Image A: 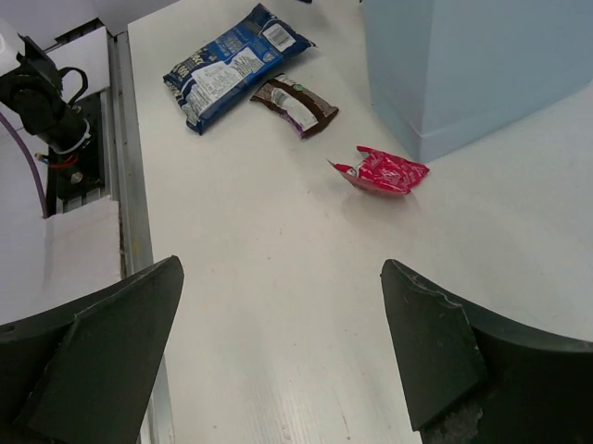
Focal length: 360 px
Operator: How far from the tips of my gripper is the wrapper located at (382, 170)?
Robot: Approximately 25 cm
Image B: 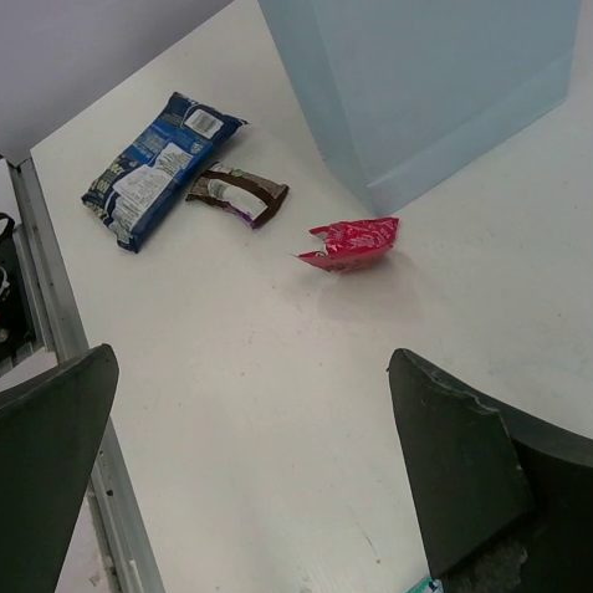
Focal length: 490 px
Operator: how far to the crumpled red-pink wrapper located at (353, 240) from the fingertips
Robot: Approximately 30 cm
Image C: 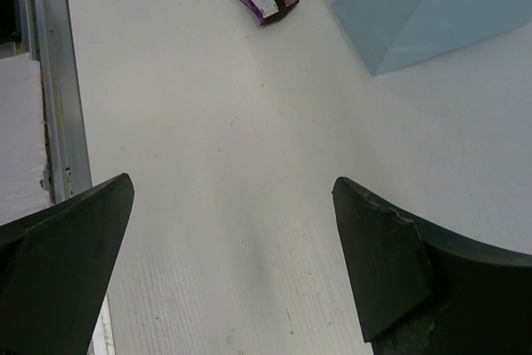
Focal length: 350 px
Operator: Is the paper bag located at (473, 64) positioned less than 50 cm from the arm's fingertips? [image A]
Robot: Yes
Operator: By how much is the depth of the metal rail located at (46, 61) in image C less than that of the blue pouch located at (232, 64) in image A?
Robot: 8 cm
